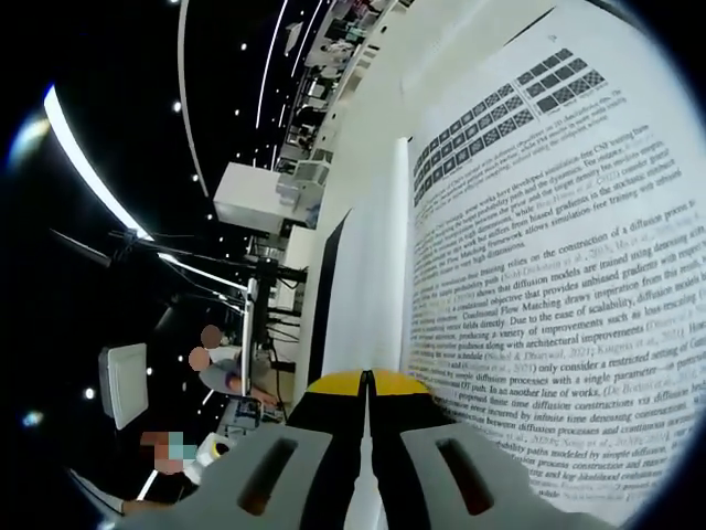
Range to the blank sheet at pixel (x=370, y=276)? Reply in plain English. Looking through the camera, the blank sheet at pixel (x=370, y=276) is about 17.9 centimeters away.
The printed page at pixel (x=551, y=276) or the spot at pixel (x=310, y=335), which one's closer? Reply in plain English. Of the two, the spot at pixel (x=310, y=335) and the printed page at pixel (x=551, y=276), the one nearest the camera is the printed page at pixel (x=551, y=276).
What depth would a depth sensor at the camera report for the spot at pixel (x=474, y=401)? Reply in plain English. The distance from the camera to the spot at pixel (x=474, y=401) is 6.4 centimeters.
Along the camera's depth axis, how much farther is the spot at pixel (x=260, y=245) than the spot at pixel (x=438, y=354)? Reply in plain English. In this image, the spot at pixel (x=260, y=245) is behind the spot at pixel (x=438, y=354) by roughly 497.8 centimeters.
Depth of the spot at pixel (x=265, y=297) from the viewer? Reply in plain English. The spot at pixel (x=265, y=297) lies at roughly 56.0 centimeters from the camera.
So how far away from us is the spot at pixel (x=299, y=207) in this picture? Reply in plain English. In camera coordinates, the spot at pixel (x=299, y=207) has a depth of 389.1 centimeters.
